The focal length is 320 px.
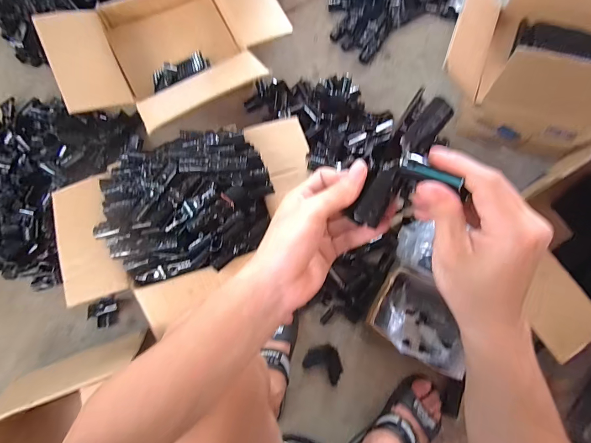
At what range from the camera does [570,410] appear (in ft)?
2.29

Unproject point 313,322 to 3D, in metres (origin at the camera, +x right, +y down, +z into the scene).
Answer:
(0.043, 0.233, 0.750)

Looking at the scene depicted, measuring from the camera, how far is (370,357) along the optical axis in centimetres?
73.1

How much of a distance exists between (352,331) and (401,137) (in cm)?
56.9

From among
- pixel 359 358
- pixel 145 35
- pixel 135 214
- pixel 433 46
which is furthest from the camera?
pixel 433 46

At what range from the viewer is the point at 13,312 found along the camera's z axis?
0.78 m

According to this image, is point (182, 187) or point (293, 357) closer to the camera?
point (182, 187)

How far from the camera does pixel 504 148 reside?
0.85m

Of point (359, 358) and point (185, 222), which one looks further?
point (359, 358)

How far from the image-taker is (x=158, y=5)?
85.8 centimetres

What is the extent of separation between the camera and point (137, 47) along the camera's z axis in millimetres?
844

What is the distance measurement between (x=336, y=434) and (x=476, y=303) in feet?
1.98

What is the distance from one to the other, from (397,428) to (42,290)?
85.8 cm

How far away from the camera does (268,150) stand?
721 millimetres

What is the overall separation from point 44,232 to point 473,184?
90.6cm

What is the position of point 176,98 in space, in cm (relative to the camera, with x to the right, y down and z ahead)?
(-27.1, -28.0, 73.8)

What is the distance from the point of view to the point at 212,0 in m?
0.88

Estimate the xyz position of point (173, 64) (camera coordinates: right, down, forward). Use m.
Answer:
(-0.309, -0.399, 0.823)

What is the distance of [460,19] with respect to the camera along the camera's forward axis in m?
0.73

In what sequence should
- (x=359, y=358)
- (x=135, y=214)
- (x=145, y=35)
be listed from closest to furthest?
(x=135, y=214) → (x=359, y=358) → (x=145, y=35)

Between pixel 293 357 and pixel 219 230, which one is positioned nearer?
pixel 219 230

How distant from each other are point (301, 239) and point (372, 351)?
0.57 m

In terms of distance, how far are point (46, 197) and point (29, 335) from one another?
1.108 ft
